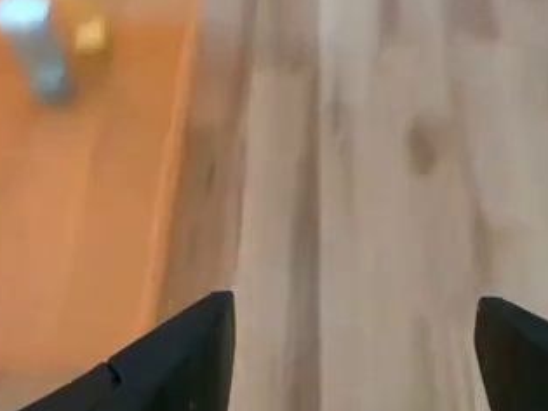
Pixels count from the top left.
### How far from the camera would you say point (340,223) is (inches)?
12.7 in

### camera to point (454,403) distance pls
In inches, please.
10.8 in

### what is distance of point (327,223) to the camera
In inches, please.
12.7 in

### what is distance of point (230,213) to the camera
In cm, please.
32.3 cm

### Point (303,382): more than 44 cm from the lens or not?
no

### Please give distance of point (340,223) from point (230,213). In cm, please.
6.3 cm

